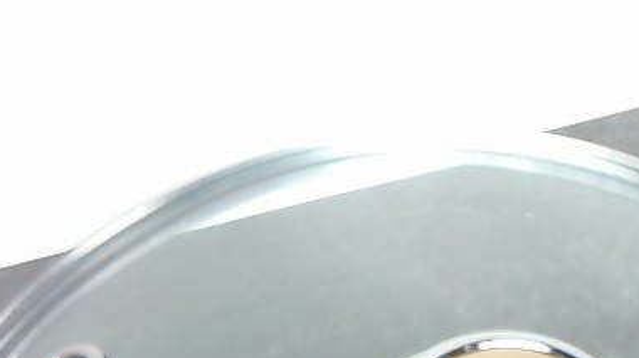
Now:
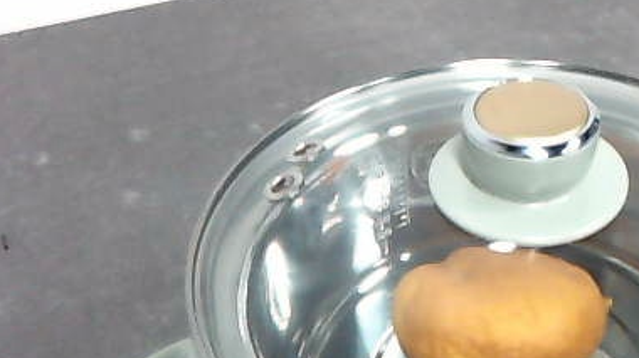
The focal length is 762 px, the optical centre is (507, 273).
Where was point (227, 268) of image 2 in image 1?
out of view
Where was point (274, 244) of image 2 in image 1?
out of view
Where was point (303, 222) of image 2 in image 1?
out of view
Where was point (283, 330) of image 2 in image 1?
out of view
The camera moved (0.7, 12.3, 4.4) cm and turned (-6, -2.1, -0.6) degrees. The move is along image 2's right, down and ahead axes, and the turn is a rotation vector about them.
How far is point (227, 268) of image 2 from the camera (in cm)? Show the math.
In image 1: out of view, so can't triangulate
Estimated depth ≈ 28.3 cm
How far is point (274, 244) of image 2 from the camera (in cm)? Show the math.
In image 1: out of view, so can't triangulate
Estimated depth ≈ 31.0 cm
